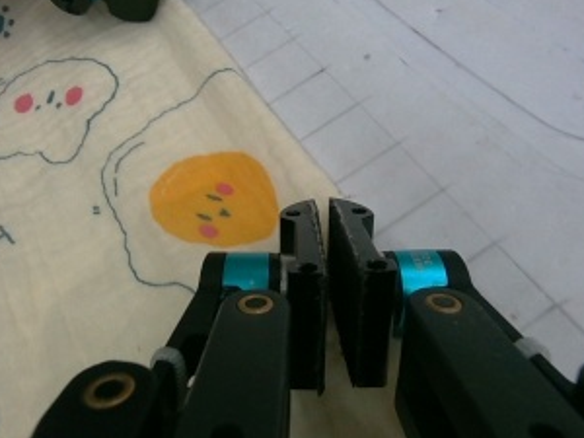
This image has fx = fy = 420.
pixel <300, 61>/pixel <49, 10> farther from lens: pixel <49, 10>
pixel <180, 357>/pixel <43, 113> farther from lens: pixel <43, 113>
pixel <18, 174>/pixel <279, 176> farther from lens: pixel <18, 174>
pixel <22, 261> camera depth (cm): 13.2
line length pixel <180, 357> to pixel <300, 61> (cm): 11.3
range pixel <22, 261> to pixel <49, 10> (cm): 11.5
